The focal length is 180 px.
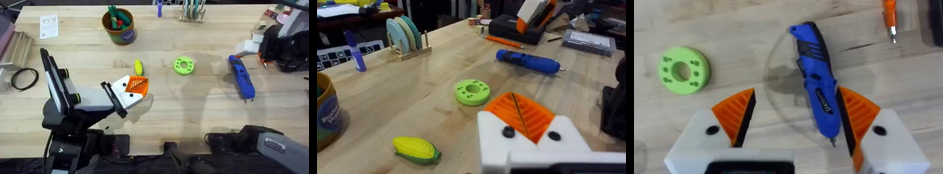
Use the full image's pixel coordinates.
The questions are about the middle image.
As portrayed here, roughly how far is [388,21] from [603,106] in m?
0.66

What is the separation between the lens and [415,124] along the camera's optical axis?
0.37 metres

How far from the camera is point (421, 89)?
18.46 inches

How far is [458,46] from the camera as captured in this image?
0.70 metres

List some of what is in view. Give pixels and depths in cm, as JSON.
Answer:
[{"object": "bucket", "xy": [324, 116], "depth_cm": 28.8}, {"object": "yellow vegetable", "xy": [416, 148], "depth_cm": 29.4}]

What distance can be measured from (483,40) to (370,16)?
1029 mm

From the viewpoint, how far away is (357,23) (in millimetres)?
1295

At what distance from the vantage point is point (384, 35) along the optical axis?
149.0 centimetres

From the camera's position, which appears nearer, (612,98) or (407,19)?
(612,98)

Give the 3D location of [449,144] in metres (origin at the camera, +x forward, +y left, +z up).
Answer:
(0.337, 0.040, -0.106)

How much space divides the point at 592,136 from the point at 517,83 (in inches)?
8.61

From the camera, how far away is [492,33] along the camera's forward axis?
0.82 metres

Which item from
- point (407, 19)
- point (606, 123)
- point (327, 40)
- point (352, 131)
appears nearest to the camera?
point (352, 131)

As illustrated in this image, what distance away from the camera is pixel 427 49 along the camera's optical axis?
64.1 centimetres

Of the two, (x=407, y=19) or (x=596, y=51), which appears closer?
(x=407, y=19)

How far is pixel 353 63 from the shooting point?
55.5 centimetres

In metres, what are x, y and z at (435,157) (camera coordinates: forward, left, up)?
(0.289, 0.056, -0.112)

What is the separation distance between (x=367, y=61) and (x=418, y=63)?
16.0cm
